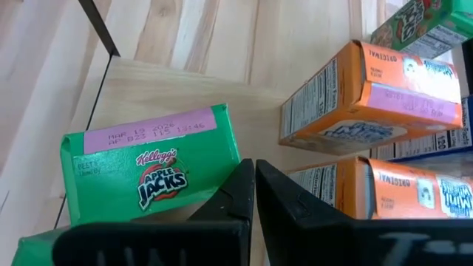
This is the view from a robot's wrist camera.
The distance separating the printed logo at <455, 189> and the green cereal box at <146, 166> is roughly 15.4 cm.
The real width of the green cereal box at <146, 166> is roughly 3.8 cm.
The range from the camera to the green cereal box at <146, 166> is 10.0 cm.
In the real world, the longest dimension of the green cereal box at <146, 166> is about 7.1 cm.
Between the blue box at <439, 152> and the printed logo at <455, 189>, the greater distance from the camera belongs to the blue box.
